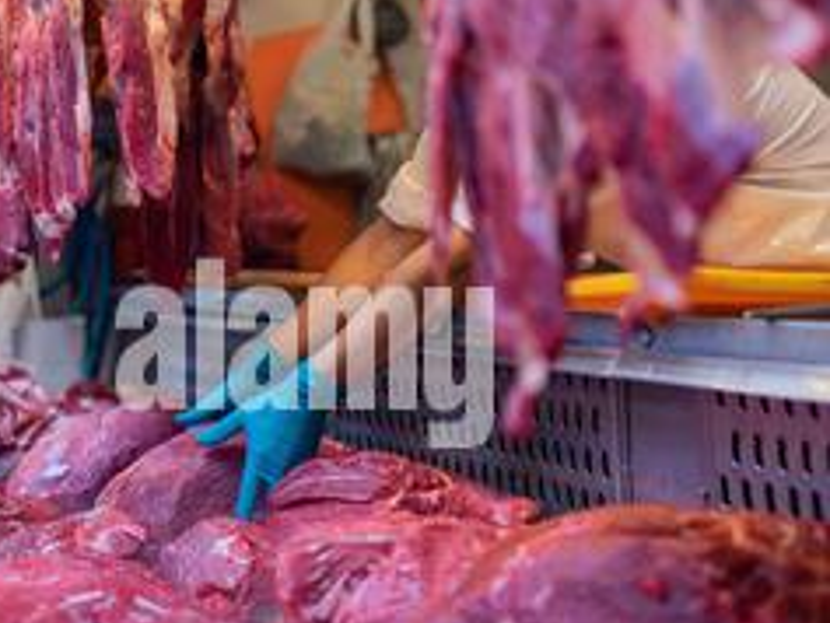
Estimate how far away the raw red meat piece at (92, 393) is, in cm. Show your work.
Endpoints: (59, 405), (116, 396)
True size: about 14.0 cm
Size in the image = sqrt((116 - 59)^2 + (405 - 396)^2) = 58 px
Focal length: about 1520 px
Distance = focal length * true size / size in the image = 1520 * 14.0 / 58 = 366.9 cm
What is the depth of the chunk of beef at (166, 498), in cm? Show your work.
Endpoints: (97, 513), (231, 448)
True size: about 25.1 cm
Size in the image = sqrt((231 - 97)^2 + (513 - 448)^2) = 149 px
Distance = focal length * true size / size in the image = 1520 * 25.1 / 149 = 256.1 cm
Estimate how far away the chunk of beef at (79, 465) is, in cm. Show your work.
Endpoints: (7, 492), (171, 415)
True size: about 34.2 cm
Size in the image = sqrt((171 - 7)^2 + (492 - 415)^2) = 181 px
Distance = focal length * true size / size in the image = 1520 * 34.2 / 181 = 287.2 cm
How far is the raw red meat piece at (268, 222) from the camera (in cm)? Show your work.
Endpoints: (267, 167), (267, 268)
True size: about 36.5 cm
Size in the image = 268 - 167 = 101 px
Distance = focal length * true size / size in the image = 1520 * 36.5 / 101 = 549.3 cm
